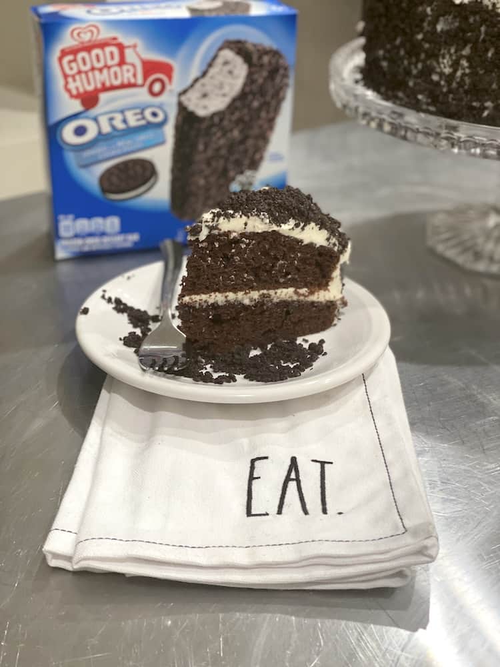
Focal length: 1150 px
> So how far away from us is the white plate in this picture, in cm? Return JSON.
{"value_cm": 66.1}
> How far into the scene is the silver fork, counting from the camera, in cm? Return JSON.
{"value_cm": 71.5}
> How far away does the white cloth napkin sit from the point where this was shot, in cm? Return JSON.
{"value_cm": 60.8}
> Which has the larger distance to the camera, pixel (494, 479) or pixel (188, 33)? Return JSON.
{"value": "pixel (188, 33)"}
